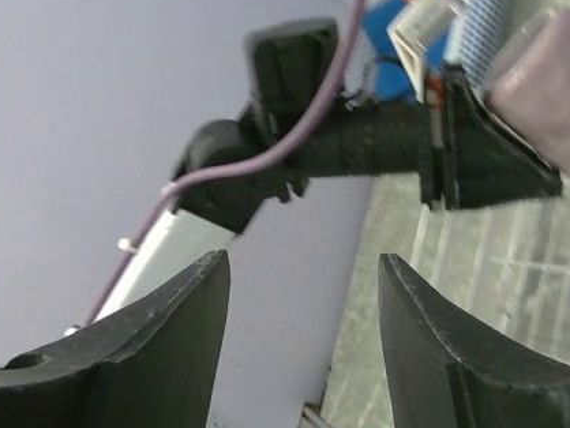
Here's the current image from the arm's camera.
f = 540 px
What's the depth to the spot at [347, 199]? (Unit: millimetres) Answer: 980
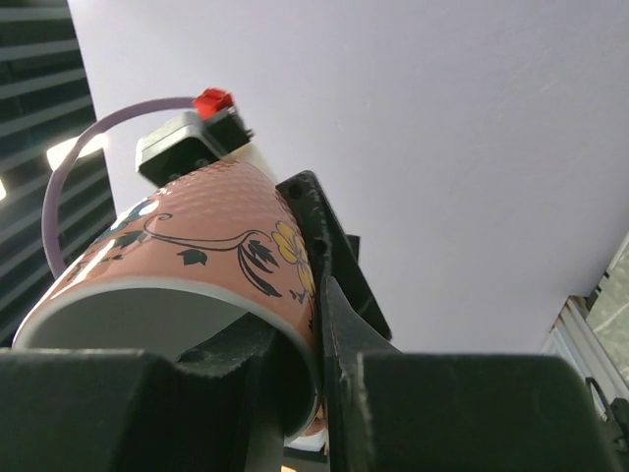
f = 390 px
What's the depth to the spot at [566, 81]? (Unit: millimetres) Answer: 519
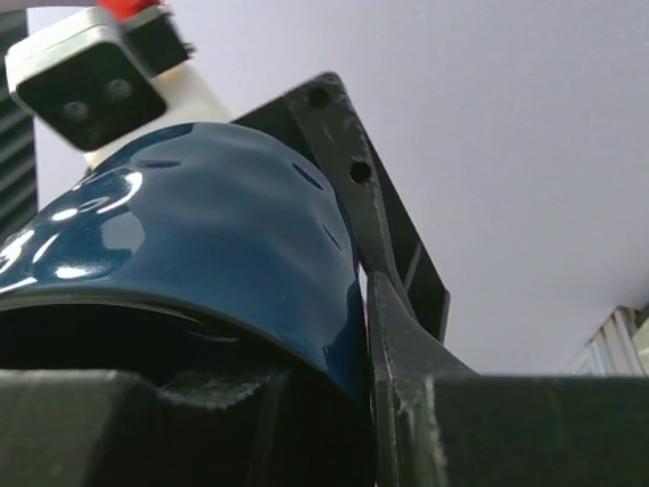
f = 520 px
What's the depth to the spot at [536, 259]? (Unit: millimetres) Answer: 703
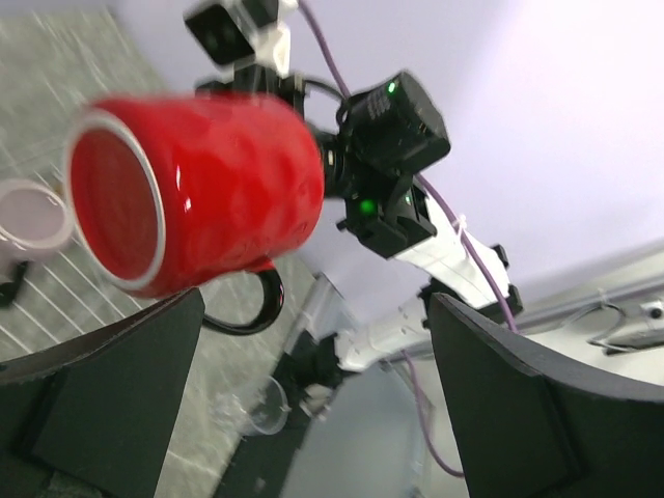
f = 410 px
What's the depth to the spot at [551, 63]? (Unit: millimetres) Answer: 673
